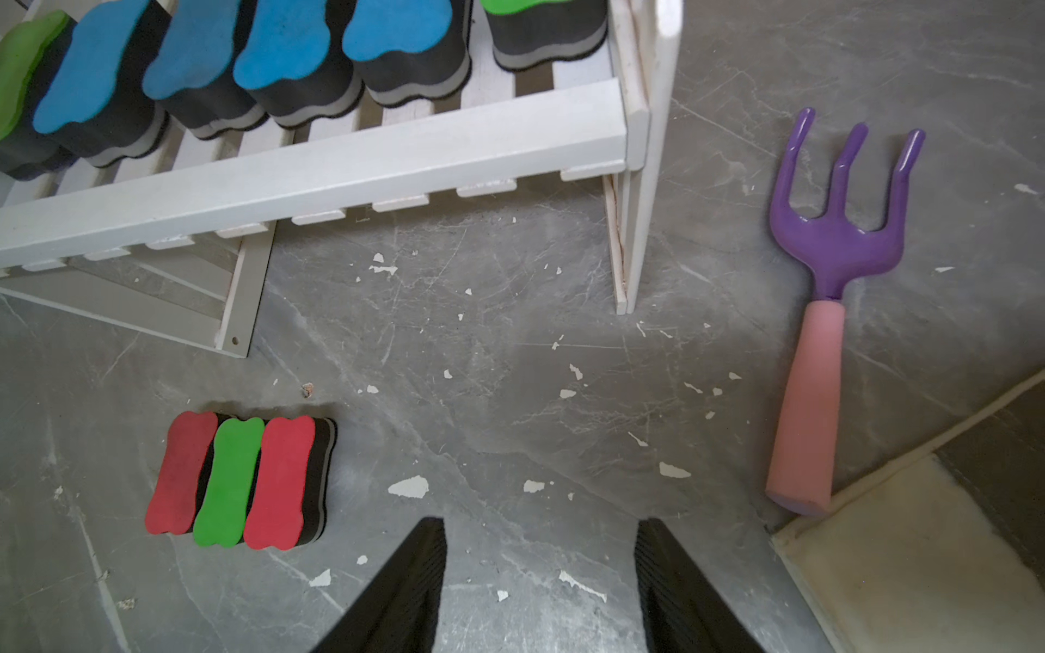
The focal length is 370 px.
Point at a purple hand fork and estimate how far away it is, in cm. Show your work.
Position in the image: (843, 252)
Edges: (782, 505), (857, 124)
Size in the image = √((857 − 782)² + (505 − 124)²) = 388 px
True size ≈ 21.2 cm
Distance = focal length × true size ÷ size in the image = 370 × 21.2 ÷ 388 = 20.2 cm
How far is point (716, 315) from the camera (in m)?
0.224
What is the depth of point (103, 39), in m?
0.149
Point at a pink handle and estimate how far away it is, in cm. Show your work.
Position in the image: (807, 429)
Edges: (796, 512), (818, 300)
Size in the image = √((818 − 796)² + (512 − 300)²) = 213 px
True size ≈ 10.4 cm
Distance = focal length × true size ÷ size in the image = 370 × 10.4 ÷ 213 = 18.1 cm
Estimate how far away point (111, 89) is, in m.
0.138
